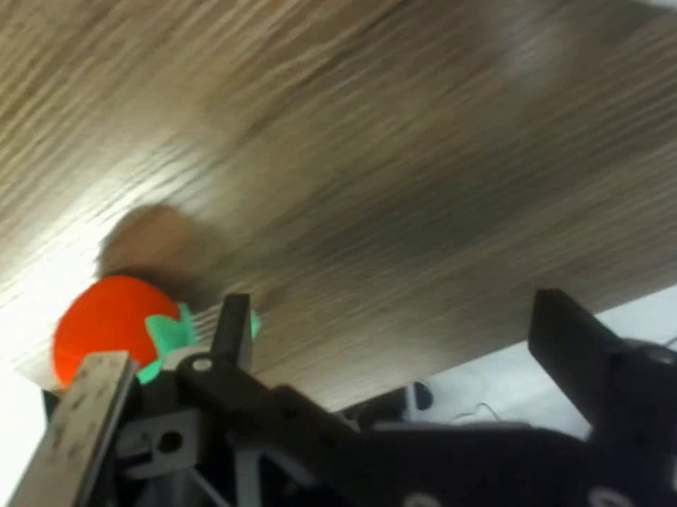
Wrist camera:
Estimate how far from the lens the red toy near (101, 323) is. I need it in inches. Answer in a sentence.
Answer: The camera is separated from the red toy near (101, 323) by 7.0 in.
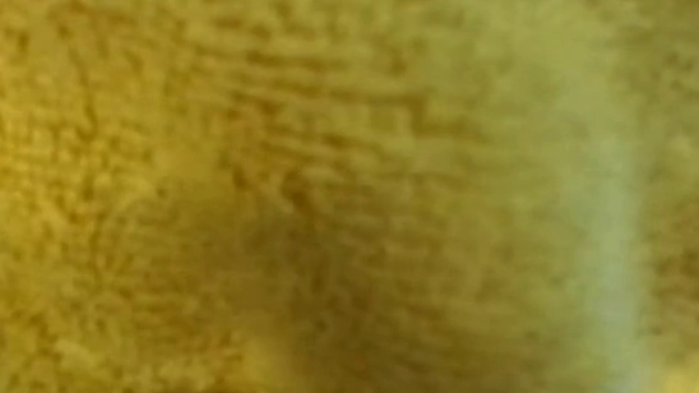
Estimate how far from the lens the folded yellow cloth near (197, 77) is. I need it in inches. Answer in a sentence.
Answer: The camera is separated from the folded yellow cloth near (197, 77) by 4.6 in.
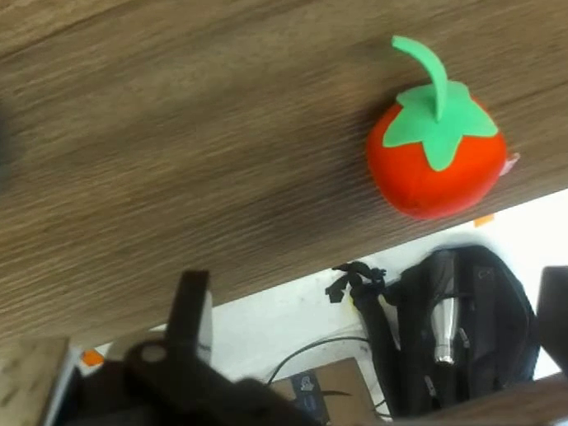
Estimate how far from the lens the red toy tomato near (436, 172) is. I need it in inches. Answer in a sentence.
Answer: The camera is separated from the red toy tomato near (436, 172) by 8.6 in.
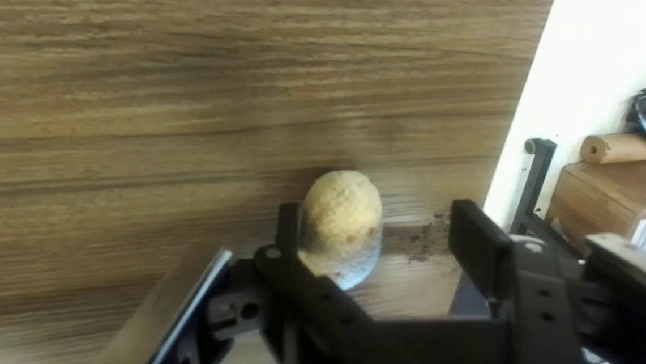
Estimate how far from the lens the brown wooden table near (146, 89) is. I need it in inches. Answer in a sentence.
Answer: The camera is separated from the brown wooden table near (146, 89) by 5.6 in.
